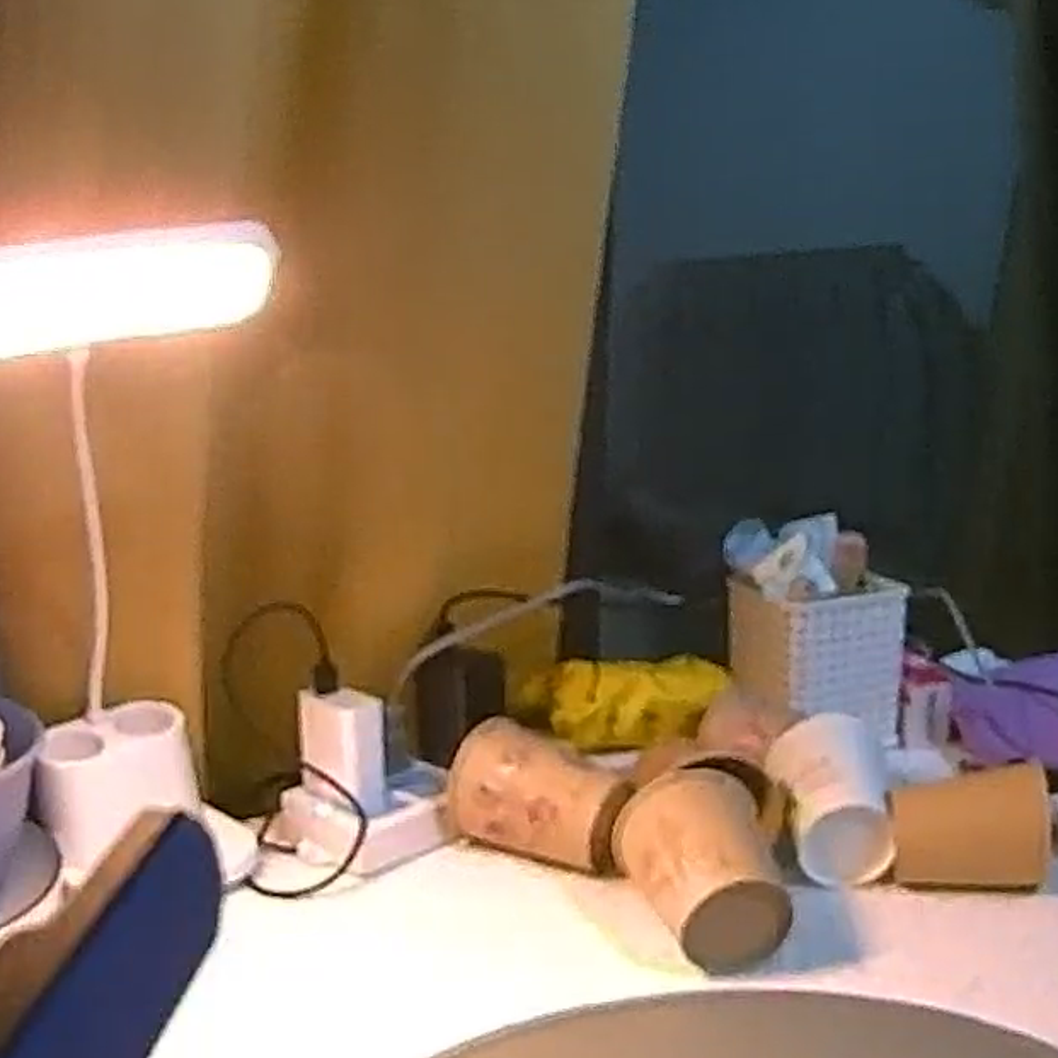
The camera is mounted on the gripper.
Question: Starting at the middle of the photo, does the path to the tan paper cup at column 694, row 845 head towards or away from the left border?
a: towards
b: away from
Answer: b

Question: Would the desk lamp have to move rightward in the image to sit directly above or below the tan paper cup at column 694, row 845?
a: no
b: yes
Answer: b

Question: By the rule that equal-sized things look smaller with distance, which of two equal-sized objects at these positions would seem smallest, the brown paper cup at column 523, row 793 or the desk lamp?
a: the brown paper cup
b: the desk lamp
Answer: a

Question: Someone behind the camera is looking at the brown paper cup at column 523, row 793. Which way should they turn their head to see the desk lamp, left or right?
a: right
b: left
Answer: b

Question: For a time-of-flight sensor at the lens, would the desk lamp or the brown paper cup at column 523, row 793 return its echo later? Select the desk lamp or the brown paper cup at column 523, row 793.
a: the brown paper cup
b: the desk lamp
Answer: a

